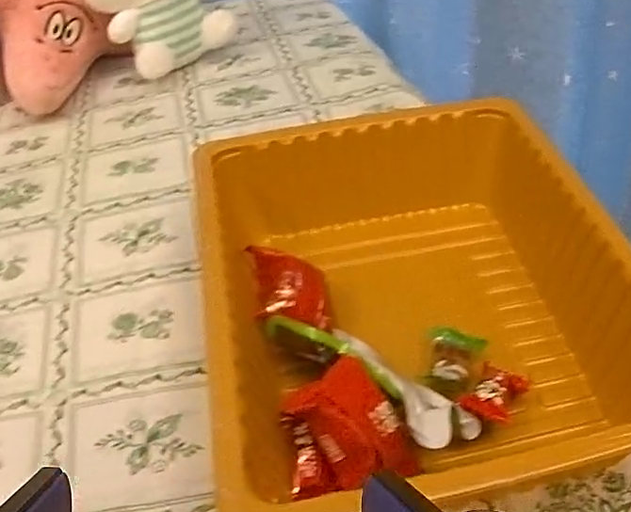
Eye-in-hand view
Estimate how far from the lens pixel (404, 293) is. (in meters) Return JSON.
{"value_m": 0.416}
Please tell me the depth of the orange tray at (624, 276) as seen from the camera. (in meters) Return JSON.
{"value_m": 0.324}
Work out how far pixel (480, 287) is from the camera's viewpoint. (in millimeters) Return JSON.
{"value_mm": 415}
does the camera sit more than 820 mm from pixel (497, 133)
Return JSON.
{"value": false}
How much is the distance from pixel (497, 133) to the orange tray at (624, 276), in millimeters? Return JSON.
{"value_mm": 159}
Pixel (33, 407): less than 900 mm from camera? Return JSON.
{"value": true}
